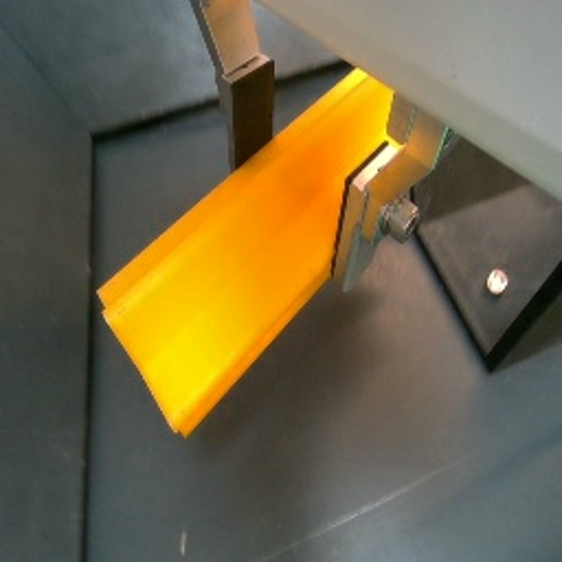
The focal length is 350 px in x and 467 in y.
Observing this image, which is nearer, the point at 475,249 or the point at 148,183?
the point at 475,249

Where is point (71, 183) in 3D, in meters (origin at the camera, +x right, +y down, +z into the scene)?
(-0.140, -0.052, 0.235)

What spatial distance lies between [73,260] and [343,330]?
0.547 feet

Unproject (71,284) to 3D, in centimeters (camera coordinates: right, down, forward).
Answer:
(-12.0, 0.0, 20.2)

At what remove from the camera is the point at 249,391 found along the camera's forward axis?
0.184 meters

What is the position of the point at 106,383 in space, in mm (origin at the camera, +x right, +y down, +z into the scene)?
(-93, 42, 190)

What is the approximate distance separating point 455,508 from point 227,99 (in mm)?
166

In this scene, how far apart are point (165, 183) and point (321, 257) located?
171mm

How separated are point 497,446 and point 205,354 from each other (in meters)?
0.149

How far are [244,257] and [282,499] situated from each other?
0.094 meters

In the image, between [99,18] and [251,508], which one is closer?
[251,508]

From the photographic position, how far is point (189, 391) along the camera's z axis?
0.103 meters

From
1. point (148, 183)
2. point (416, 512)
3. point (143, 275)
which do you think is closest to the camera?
point (143, 275)

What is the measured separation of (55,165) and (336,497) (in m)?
0.235

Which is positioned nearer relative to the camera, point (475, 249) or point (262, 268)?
point (262, 268)

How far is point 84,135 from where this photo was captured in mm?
267

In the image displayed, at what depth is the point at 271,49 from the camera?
0.948ft

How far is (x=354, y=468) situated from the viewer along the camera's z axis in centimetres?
16.5

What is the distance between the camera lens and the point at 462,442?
0.168 m

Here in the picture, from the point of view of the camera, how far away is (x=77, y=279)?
20.6 centimetres

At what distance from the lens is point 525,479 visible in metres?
0.159

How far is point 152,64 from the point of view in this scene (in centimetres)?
27.5

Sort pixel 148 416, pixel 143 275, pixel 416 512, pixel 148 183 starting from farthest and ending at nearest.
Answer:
pixel 148 183 > pixel 148 416 > pixel 416 512 > pixel 143 275
